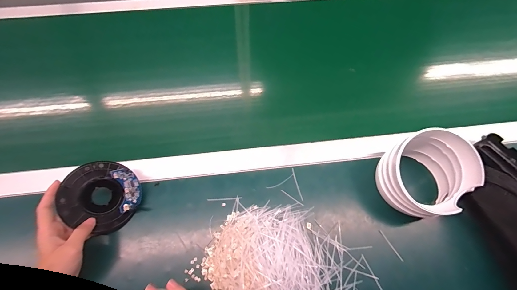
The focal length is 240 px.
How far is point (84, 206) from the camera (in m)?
0.347
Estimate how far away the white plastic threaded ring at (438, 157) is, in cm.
36.0
